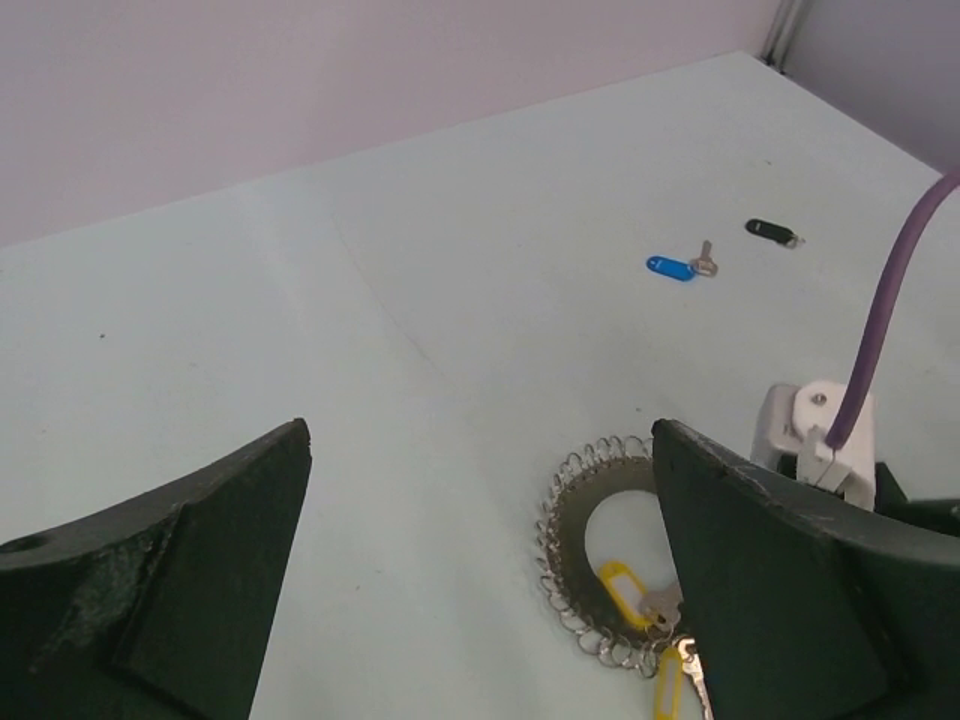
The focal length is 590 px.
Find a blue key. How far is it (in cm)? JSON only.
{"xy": [675, 269], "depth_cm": 57.9}
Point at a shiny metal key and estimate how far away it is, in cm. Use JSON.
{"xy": [705, 266], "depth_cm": 58.5}
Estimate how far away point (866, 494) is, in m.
0.244
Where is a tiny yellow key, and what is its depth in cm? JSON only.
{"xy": [618, 578], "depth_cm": 39.6}
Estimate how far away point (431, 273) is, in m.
0.568
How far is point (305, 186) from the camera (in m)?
0.642
